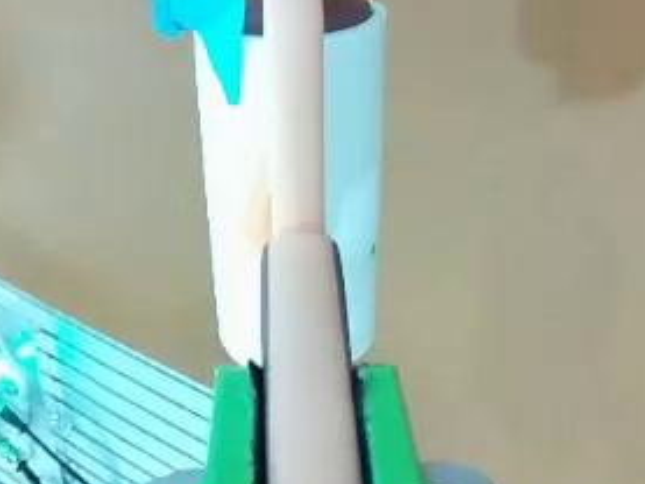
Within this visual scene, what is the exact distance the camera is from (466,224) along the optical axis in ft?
1.235

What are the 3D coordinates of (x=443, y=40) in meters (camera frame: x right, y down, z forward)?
(0.051, -0.085, 0.346)

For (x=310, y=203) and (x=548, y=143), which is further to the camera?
(x=548, y=143)

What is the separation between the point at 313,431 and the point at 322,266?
0.047m

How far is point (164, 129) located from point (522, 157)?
0.690ft

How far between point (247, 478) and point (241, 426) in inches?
0.55

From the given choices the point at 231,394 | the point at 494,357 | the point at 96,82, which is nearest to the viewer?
the point at 231,394

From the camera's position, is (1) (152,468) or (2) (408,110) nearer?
(2) (408,110)

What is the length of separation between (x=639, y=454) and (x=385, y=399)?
279 mm

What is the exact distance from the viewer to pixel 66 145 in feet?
1.709

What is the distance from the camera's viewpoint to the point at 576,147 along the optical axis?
0.332m

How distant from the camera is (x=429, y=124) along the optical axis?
0.367m

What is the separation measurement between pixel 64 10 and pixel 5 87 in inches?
3.66

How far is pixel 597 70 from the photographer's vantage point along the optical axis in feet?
1.025

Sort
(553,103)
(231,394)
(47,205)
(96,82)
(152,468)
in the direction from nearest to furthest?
(231,394), (553,103), (96,82), (47,205), (152,468)

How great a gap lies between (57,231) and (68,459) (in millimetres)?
356

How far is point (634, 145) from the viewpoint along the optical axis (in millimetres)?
316

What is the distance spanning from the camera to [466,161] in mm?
364

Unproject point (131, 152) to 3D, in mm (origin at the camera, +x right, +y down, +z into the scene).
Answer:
(-113, -53, 487)

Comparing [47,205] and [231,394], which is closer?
[231,394]

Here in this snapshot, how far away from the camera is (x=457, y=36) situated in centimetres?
34.1

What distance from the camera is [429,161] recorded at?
37.5cm

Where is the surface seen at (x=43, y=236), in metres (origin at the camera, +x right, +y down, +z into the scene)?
(-0.199, -0.004, 0.578)
